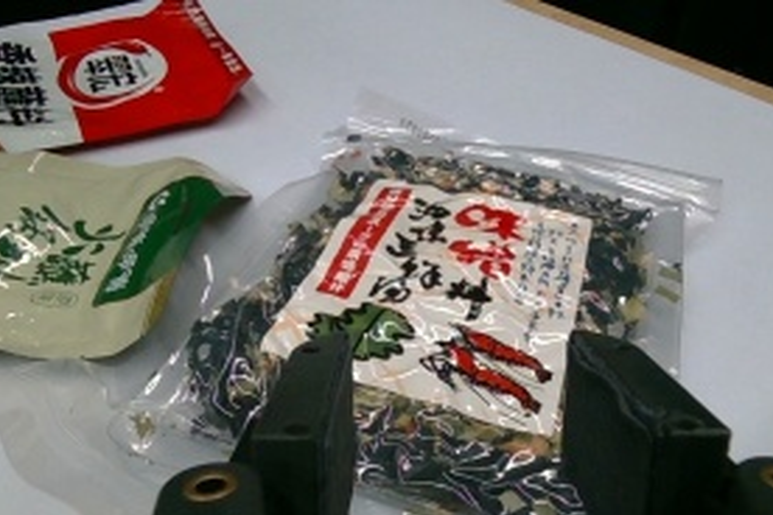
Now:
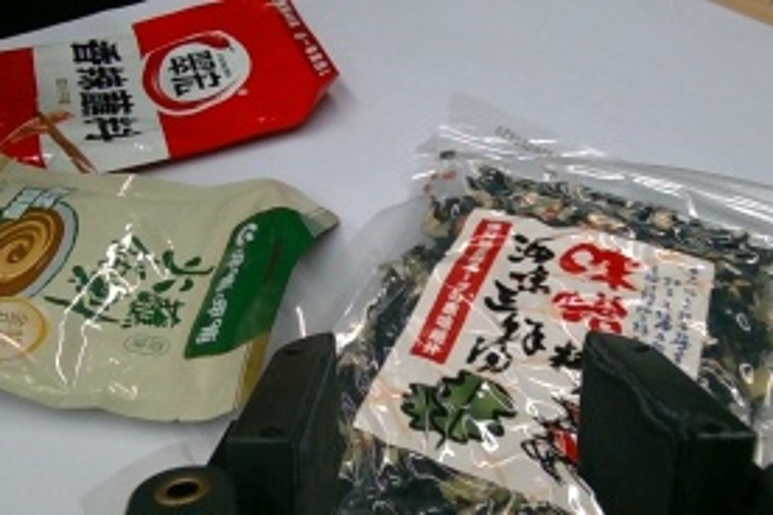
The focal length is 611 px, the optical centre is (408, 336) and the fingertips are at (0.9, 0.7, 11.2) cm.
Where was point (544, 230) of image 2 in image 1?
[442, 195]
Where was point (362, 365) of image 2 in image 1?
[270, 299]
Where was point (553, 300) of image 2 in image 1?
[449, 248]
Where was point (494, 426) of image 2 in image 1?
[394, 346]
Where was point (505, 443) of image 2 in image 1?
[405, 359]
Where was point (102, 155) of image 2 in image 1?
[12, 137]
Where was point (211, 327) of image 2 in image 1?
[121, 277]
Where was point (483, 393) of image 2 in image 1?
[383, 320]
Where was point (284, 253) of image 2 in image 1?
[194, 213]
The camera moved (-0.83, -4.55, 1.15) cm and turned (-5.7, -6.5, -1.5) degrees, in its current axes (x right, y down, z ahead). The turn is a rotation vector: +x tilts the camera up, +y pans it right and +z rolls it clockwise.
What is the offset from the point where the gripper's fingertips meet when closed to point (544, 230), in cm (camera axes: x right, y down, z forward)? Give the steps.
Match in image 1: (442, 195)
Lens distortion: small
Corrected for the turn = (442, 195) rotated by (5.7, 6.5, 1.5) degrees = (519, 129)
Parallax in y = 129 − 230 = -101 px
Pixels from centre = 129 − 336 = -207 px
Depth = (focal length × move down − pixels from centre × move ahead) ÷ parallax = (611 × (-4.55) − (-207) × 1.15) ÷ (-101) = (-2780.05 − (-238.05)) ÷ (-101) = -2542 ÷ (-101) = 25.2 cm
Right of the camera = (x − centre x) × depth ÷ focal length = (544 − 408) × 25.2 ÷ 611 = 5.6 cm
Down from the camera = (y − centre y) × depth ÷ focal length = (230 − 336) × 25.2 ÷ 611 = -4.4 cm
From the fingertips = (right, down, depth) − fingertips = (5.6, -4.4, 25.2) − (0.9, 0.7, 11.2) = (4.7, -5.1, 14.0) cm
Would the fingertips close on that exact spot? no
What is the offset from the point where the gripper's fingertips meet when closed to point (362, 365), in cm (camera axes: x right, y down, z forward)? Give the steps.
Match in image 1: (270, 299)
Lens distortion: small
Corrected for the turn = (270, 299) rotated by (5.7, 6.5, 1.5) degrees = (342, 236)
Parallax in y = 236 − 365 = -129 px
Pixels from centre = 236 − 336 = -100 px
Depth = (focal length × move down − pixels from centre × move ahead) ÷ parallax = (611 × (-4.55) − (-100) × 1.15) ÷ (-129) = (-2780.05 − (-115)) ÷ (-129) = -2665.05 ÷ (-129) = 20.7 cm
Right of the camera = (x − centre x) × depth ÷ focal length = (362 − 408) × 20.7 ÷ 611 = -1.6 cm
Down from the camera = (y − centre y) × depth ÷ focal length = (365 − 336) × 20.7 ÷ 611 = 1.0 cm
From the fingertips = (right, down, depth) − fingertips = (-1.6, 1.0, 20.7) − (0.9, 0.7, 11.2) = (-2.5, 0.3, 9.5) cm
Would the fingertips close on that exact spot? no
